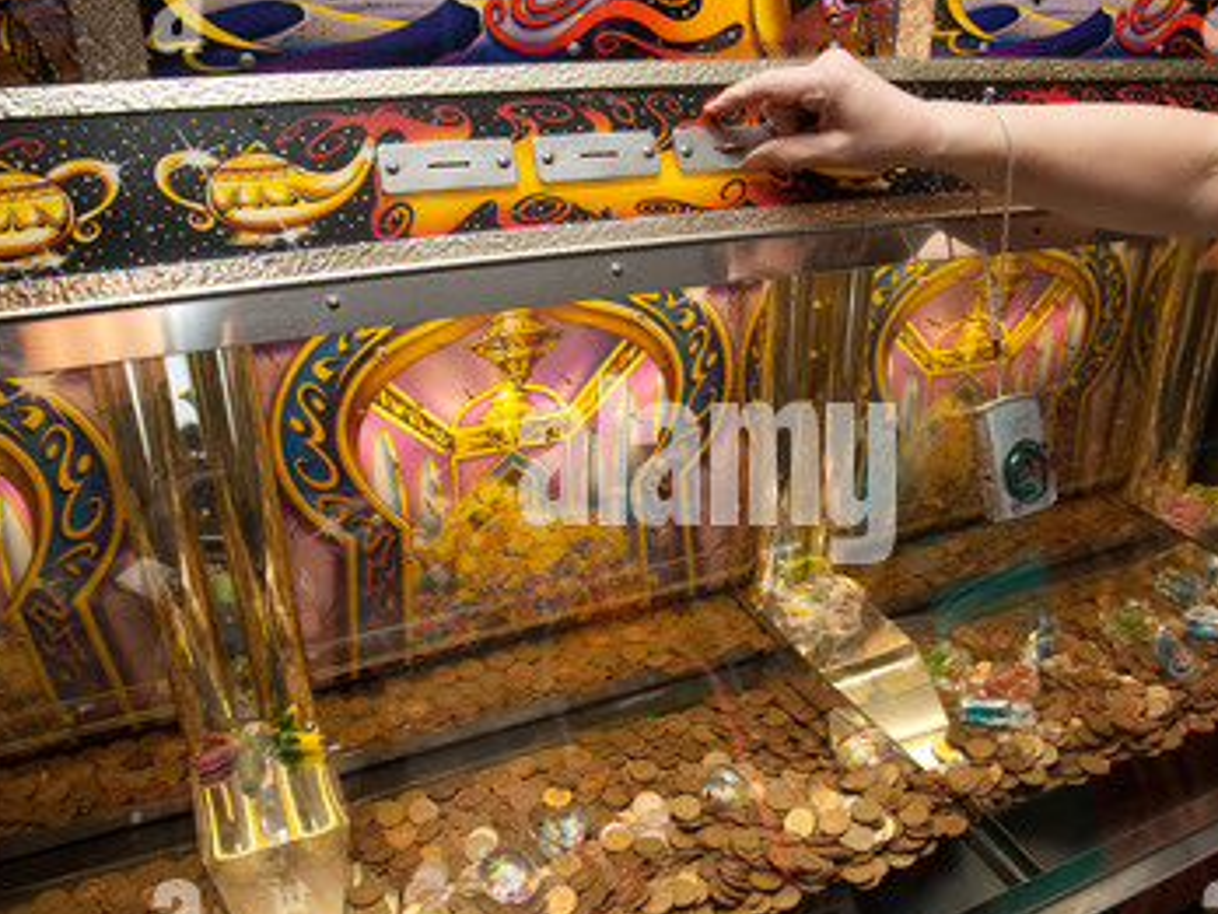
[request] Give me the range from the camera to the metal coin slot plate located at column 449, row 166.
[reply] 79.1 cm
